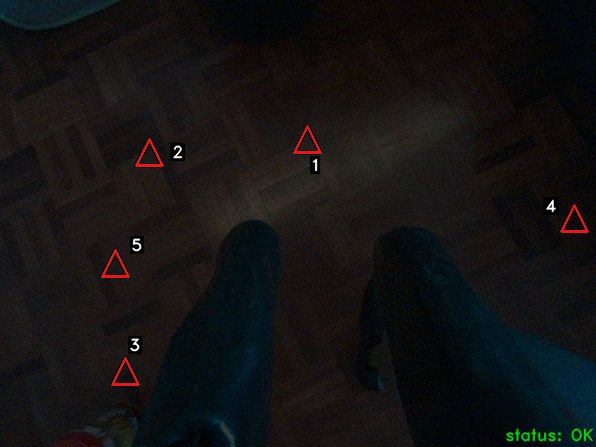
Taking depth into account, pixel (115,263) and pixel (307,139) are 43.6 cm apart.
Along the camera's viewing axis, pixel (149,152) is 73.5 cm out.
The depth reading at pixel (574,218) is 65.9 cm.
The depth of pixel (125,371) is 69.3 cm.
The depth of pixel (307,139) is 70.7 cm.
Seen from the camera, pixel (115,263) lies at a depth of 71.6 cm.
